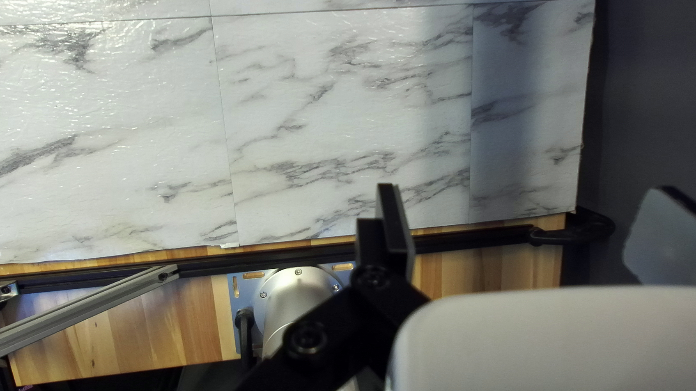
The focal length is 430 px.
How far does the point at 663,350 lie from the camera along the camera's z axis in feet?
0.228

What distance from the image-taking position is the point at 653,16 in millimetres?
510

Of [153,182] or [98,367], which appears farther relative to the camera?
[98,367]

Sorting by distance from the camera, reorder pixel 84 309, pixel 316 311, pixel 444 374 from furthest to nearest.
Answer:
pixel 84 309 > pixel 316 311 > pixel 444 374

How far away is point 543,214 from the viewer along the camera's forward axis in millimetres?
605

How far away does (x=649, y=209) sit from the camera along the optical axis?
14.3cm

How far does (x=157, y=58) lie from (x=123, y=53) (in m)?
0.036

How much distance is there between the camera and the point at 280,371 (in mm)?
91

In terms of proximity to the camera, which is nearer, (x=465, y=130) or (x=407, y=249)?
(x=407, y=249)

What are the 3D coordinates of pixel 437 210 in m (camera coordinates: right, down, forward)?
(0.119, 0.019, 0.579)

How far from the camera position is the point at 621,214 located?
1.932 ft

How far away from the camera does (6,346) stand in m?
0.396

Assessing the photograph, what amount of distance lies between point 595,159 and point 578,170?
0.138 ft

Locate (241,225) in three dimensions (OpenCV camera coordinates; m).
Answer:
(-0.135, 0.038, 0.545)

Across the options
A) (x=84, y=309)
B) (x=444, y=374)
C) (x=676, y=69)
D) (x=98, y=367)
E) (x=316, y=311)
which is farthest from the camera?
(x=98, y=367)

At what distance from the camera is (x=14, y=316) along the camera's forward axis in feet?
1.769

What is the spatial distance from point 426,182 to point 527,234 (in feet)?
0.529

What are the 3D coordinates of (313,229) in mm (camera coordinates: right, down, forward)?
(-45, 44, 560)

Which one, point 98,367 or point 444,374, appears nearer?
point 444,374

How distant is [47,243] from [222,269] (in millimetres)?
210

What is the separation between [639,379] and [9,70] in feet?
1.945

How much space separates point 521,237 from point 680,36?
288 mm

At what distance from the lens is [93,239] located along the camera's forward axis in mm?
522
